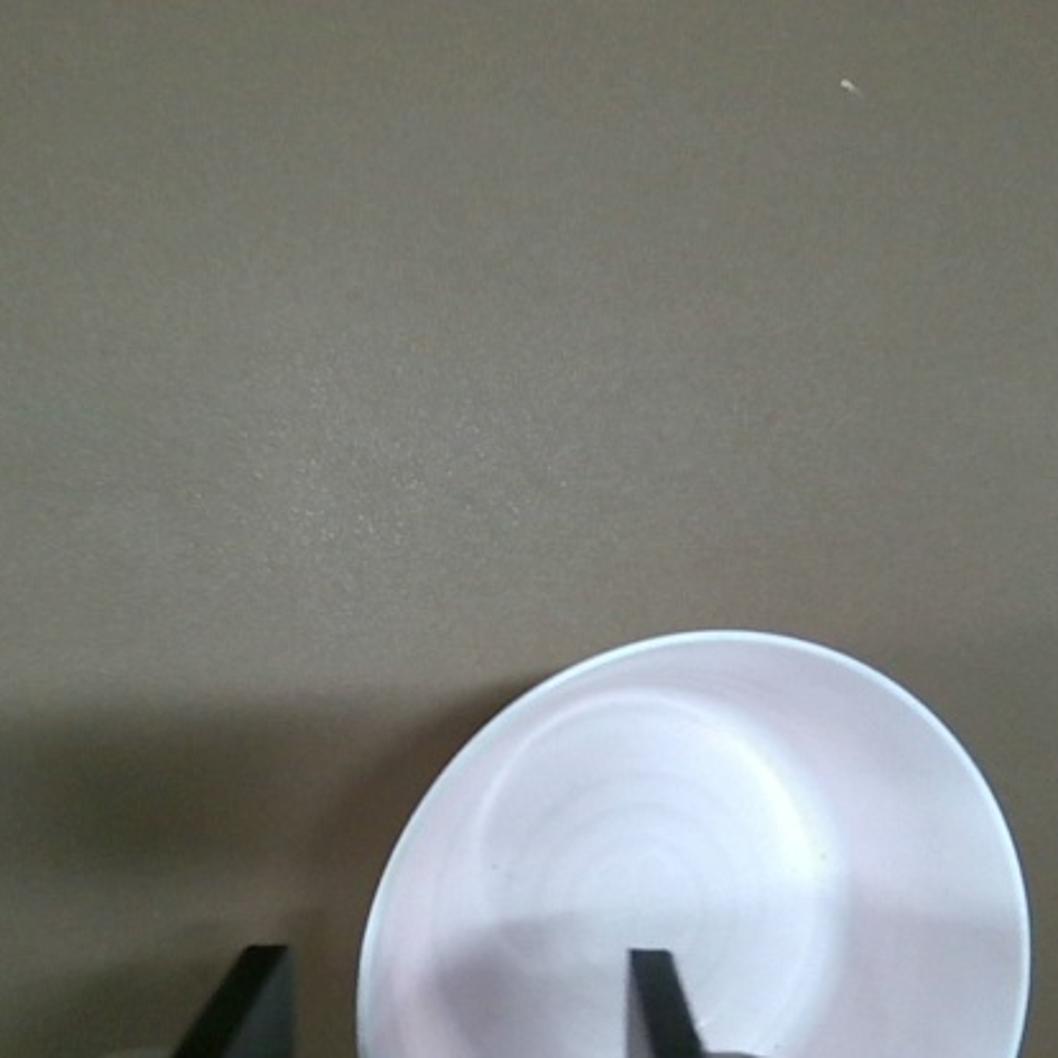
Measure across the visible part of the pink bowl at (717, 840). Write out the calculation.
Real span ~ 11.6 cm
Edge pixels: (358, 997), (1011, 835)
Span in the image = sqrt((1011 - 358)**2 + (997 - 835)**2) = 673 px
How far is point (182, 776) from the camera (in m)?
0.184
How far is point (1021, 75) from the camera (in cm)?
21.7
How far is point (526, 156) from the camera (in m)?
0.195
